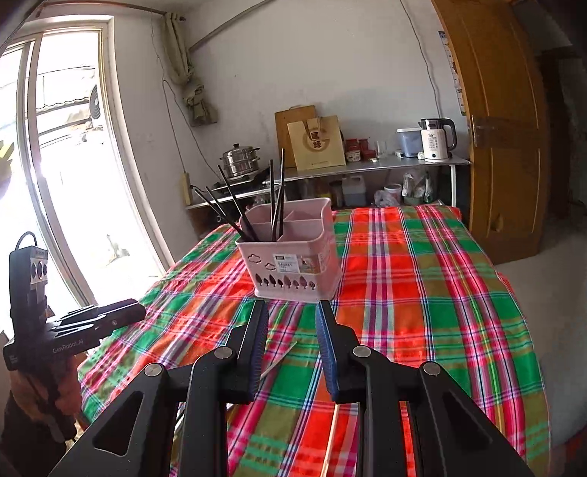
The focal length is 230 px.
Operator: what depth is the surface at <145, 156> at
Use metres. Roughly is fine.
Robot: Approx. 1.23 m
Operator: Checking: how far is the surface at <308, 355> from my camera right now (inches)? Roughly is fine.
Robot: Approx. 11 in
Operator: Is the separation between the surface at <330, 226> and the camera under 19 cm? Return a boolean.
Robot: False
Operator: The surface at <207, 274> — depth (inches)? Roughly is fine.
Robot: Approx. 21 in
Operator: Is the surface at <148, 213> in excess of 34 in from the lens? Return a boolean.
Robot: True
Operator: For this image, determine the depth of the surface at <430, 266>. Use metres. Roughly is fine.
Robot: Approx. 0.36 m
